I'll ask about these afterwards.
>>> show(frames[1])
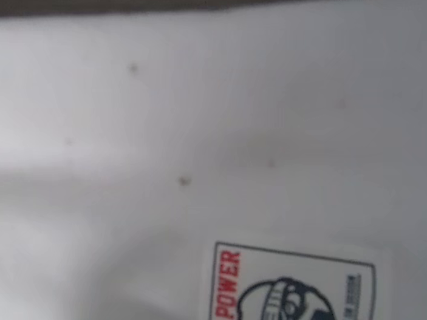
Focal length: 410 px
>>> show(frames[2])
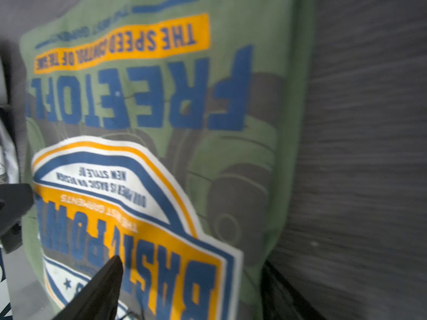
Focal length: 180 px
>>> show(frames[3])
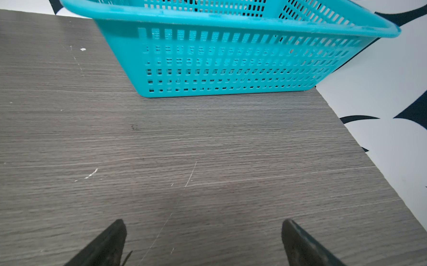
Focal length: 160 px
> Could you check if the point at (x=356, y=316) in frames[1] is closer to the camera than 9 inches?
yes
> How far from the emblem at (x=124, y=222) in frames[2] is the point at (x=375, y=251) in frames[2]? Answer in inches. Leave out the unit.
4.6
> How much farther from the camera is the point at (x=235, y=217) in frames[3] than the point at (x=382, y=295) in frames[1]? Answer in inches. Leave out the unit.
1.5
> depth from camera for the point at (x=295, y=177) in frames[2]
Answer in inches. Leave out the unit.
3.5
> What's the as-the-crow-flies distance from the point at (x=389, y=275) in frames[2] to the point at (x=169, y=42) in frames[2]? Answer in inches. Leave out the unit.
4.8
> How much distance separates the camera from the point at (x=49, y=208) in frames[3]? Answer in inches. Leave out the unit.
4.9
